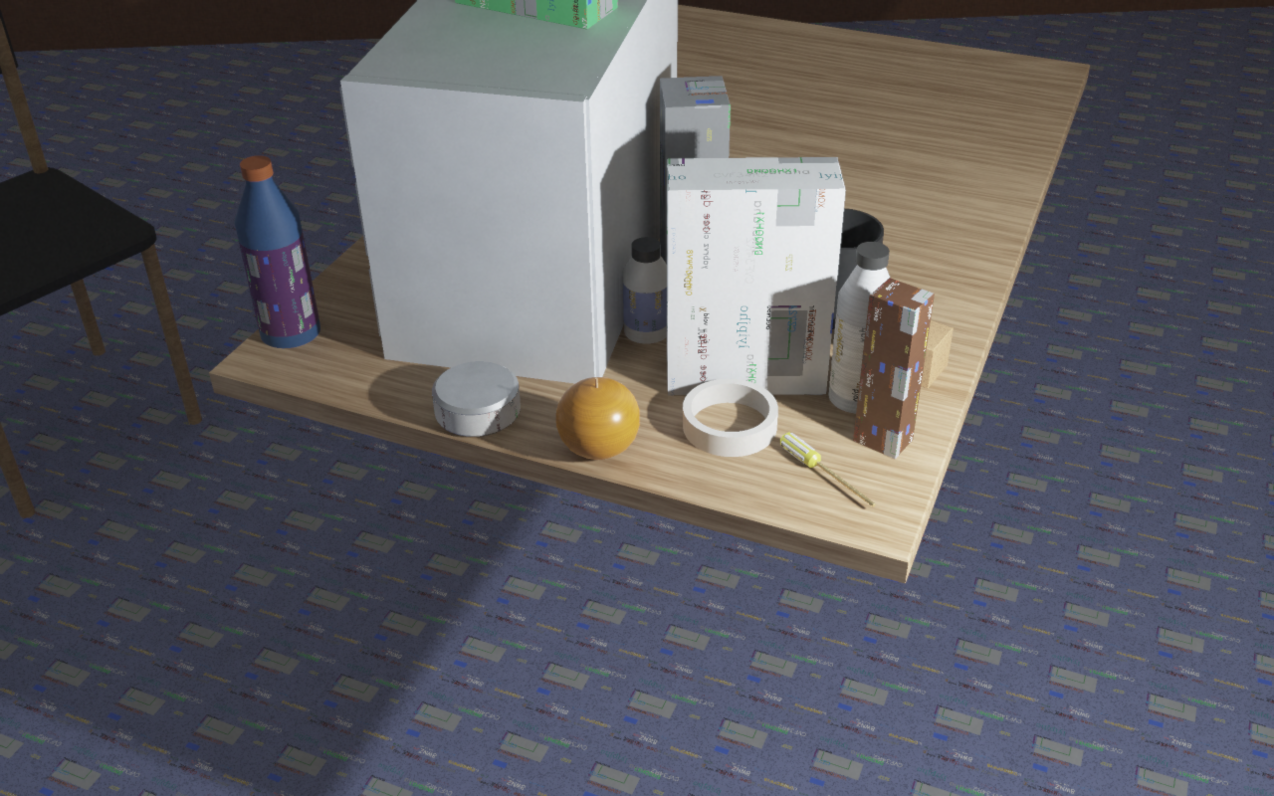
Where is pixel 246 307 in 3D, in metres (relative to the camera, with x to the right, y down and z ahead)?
(-0.924, -0.213, 3.147)

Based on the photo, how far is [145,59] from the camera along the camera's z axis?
14.108 ft

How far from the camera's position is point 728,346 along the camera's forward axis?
4.279 ft

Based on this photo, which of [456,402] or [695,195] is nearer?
[695,195]

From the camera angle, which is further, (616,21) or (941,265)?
(941,265)

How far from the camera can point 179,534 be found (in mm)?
2534

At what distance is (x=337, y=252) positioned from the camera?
10.961 ft

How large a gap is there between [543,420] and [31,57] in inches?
146.59

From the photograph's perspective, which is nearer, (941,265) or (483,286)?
(483,286)

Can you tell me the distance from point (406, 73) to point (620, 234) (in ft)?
0.908

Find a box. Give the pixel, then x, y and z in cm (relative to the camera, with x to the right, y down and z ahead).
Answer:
(751, 271), at (10.8, -11.9, 125.1)

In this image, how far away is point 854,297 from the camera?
124.4cm

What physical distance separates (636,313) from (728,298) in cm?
15.2

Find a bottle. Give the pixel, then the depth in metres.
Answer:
[275, 259], 1.349 metres

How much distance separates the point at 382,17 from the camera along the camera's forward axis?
4.366 m

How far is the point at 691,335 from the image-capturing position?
1296 mm

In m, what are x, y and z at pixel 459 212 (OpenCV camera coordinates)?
(-0.169, -0.176, 1.265)

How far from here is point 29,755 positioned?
2.132 metres

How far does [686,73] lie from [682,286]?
0.788m
